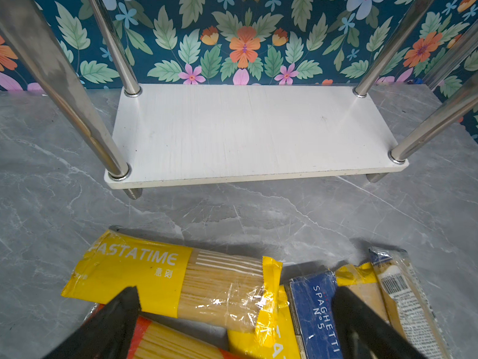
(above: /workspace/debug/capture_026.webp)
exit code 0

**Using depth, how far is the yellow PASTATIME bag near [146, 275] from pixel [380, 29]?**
I'd say 0.685 m.

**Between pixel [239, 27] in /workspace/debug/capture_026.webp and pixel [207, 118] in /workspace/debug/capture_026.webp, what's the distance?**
Somewhere around 0.223 m.

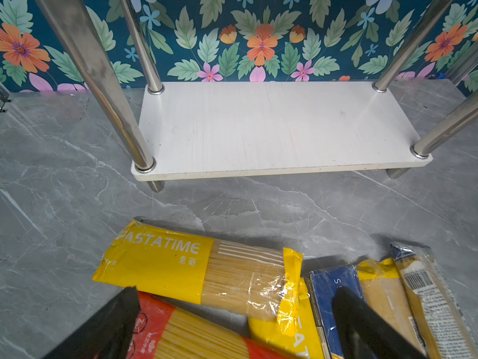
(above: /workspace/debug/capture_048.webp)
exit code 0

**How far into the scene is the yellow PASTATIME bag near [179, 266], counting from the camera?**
Roughly 0.265 m.

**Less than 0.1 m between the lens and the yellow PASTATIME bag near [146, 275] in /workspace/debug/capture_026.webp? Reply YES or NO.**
NO.

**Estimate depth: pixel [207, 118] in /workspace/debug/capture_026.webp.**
Estimated at 0.360 m.

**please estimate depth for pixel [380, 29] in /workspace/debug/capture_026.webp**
That's 0.496 m.

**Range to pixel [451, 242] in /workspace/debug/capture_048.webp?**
0.353 m, roughly.

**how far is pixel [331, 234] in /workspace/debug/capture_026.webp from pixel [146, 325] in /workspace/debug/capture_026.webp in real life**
roughly 0.301 m

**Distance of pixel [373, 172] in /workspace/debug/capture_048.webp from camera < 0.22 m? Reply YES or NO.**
NO.

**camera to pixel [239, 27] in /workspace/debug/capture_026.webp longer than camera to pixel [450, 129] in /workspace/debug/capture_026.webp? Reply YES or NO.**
NO.

